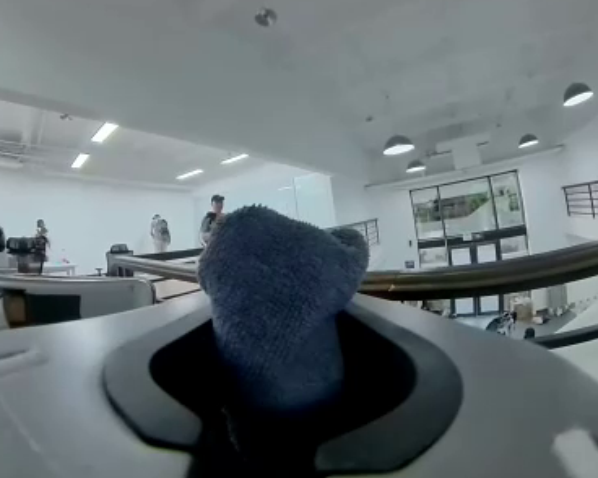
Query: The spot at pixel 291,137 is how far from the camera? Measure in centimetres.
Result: 326.6cm.
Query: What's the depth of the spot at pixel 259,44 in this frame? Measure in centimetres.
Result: Estimated at 227.8cm.
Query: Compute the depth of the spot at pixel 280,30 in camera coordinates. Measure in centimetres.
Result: It's about 206.0cm away.
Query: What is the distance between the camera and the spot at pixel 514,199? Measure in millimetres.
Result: 5474mm, roughly.
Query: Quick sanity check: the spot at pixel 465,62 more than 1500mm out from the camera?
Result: Yes
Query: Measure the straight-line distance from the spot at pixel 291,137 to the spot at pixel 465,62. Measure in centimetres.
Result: Estimated: 271.0cm.
